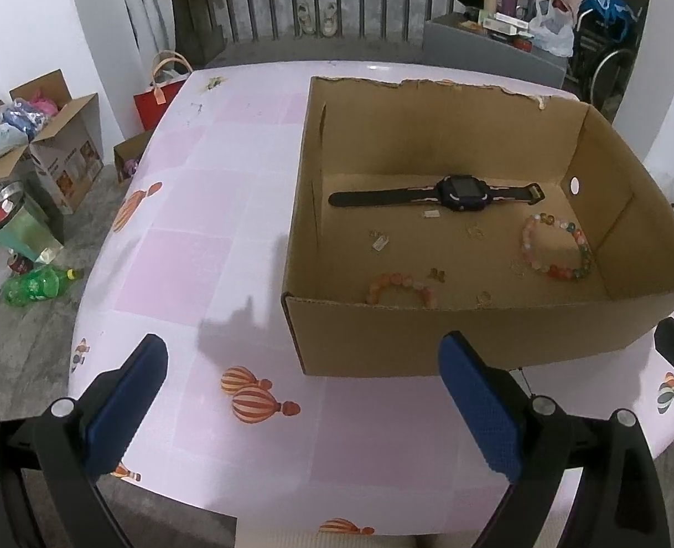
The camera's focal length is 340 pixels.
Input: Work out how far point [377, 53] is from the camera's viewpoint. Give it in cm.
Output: 171.5 centimeters.
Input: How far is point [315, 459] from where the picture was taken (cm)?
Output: 20.4 centimeters.
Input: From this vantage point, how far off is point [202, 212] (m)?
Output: 0.325 meters.
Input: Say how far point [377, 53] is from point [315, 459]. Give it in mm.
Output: 2096 millimeters.
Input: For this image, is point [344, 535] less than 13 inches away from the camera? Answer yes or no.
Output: Yes.
